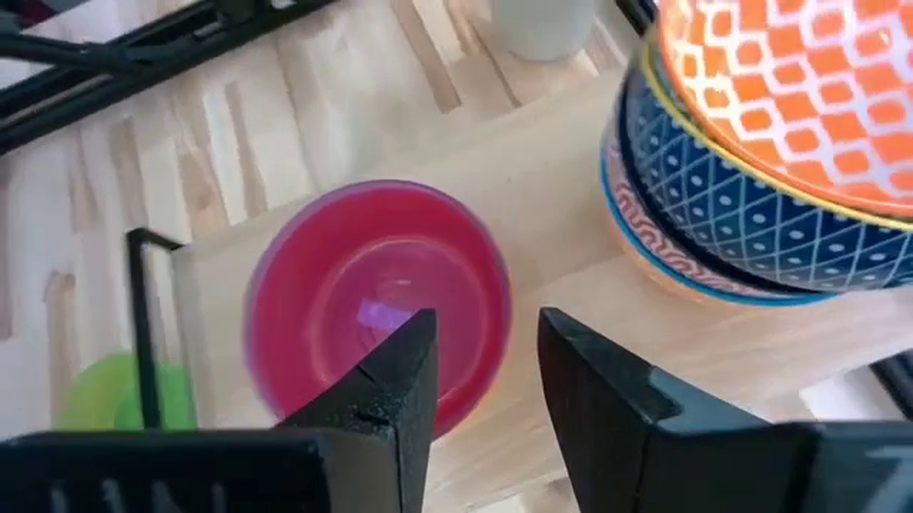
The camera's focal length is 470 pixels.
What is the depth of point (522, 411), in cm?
23.3
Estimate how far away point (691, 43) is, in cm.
13.7
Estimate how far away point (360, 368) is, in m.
0.07
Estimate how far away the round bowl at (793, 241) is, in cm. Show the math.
Physical size ≈ 9.4 cm
Opposite edges: (627, 113), (879, 287)
Size in pixels = √((879 − 627)² + (287 − 113)²) = 306 px
Distance from the camera = focal length × physical size ÷ size in pixels = 470 × 9.4 ÷ 306 = 14.4 cm
